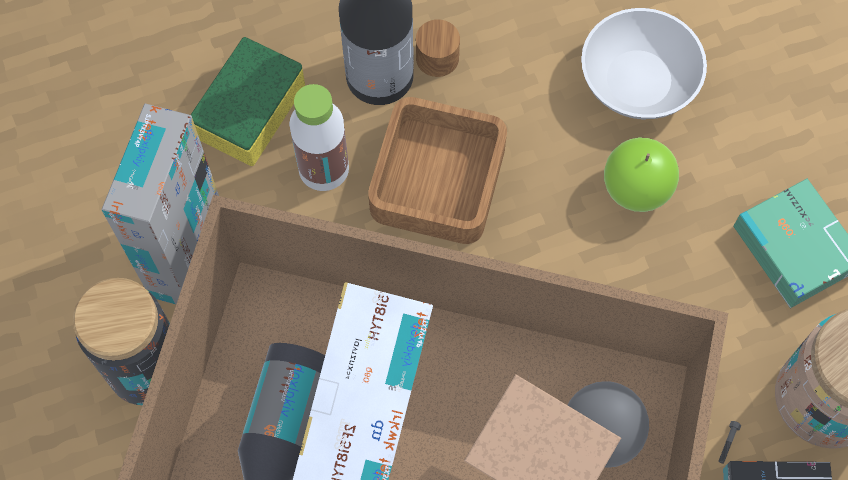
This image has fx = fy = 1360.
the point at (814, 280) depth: 43.9 in
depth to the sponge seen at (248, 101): 45.9 in
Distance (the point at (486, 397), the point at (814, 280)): 11.3 in
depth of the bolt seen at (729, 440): 42.8 in
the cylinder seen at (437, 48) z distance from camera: 46.9 in
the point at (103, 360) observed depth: 39.2 in
